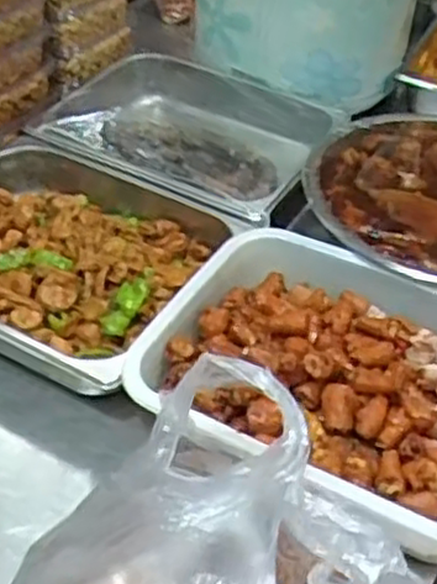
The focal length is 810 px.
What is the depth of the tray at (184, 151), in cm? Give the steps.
Edge pixels: (28, 133), (343, 120)
Actual span ≈ 40.0 cm
Span in pixels = √((343 - 28)² + (133 - 120)²) = 315 px
Depth = focal length · actual span / span in pixels = 810 · 40.0 / 315 = 102.9 cm
